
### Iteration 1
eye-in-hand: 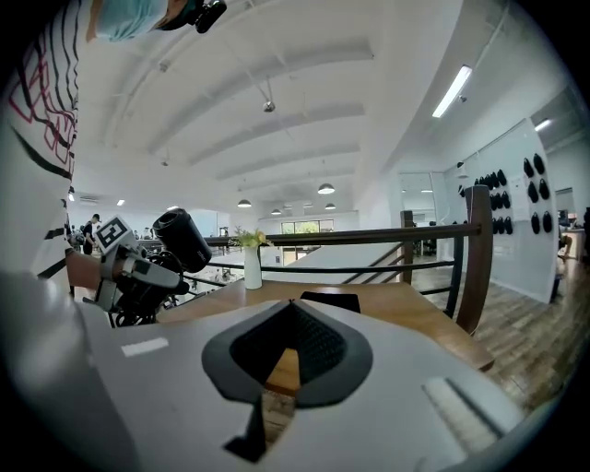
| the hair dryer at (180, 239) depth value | 0.2 metres. |

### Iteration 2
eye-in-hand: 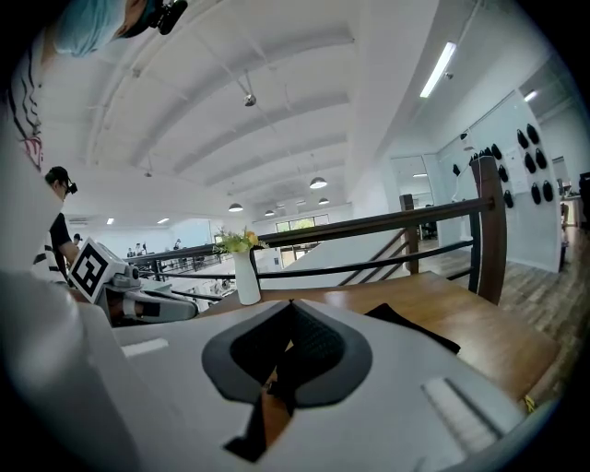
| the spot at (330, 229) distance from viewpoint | 0.7 metres. |
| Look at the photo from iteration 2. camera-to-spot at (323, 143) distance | 3.6 metres. |
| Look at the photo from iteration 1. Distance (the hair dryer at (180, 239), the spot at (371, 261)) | 2.4 metres. |
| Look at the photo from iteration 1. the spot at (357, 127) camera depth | 2.9 metres. |
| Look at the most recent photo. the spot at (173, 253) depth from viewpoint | 1.0 metres. |
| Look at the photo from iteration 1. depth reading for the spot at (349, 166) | 4.3 metres. |
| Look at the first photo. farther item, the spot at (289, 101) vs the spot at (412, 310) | The spot at (289, 101). |
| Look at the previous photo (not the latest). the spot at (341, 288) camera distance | 0.7 metres. |
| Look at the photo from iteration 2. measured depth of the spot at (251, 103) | 1.6 metres. |
